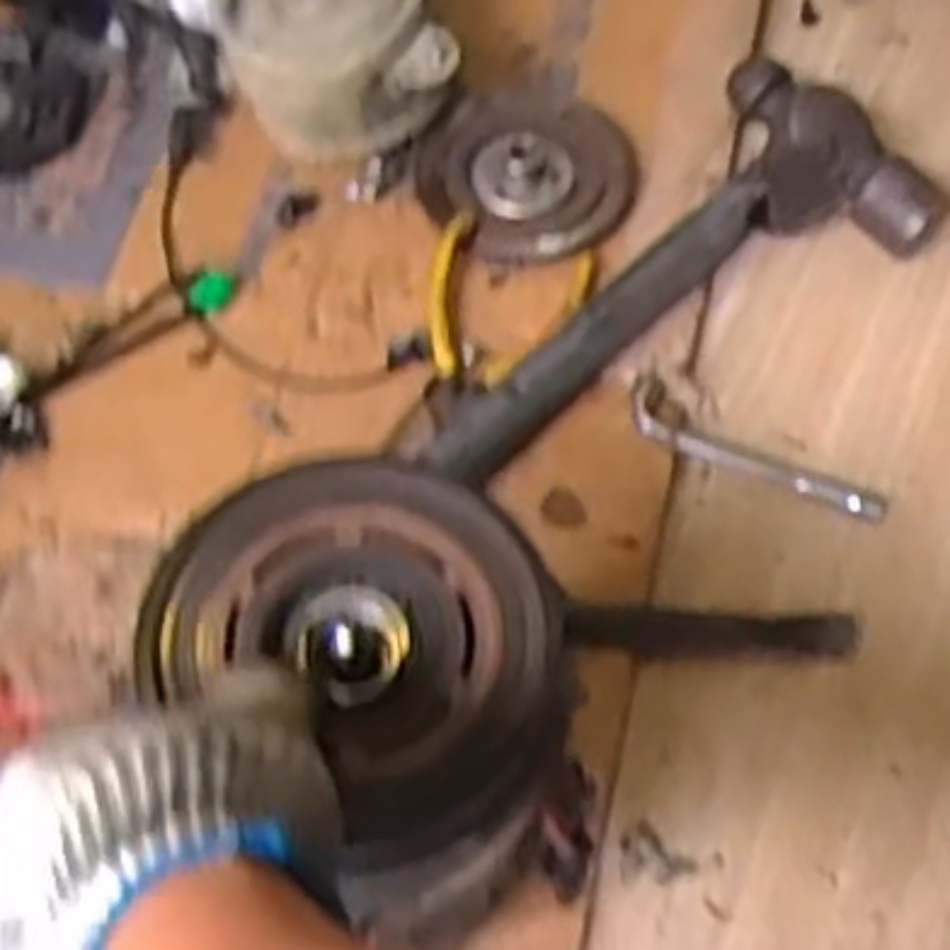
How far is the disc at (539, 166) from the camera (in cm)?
75.2
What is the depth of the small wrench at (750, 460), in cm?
69.6
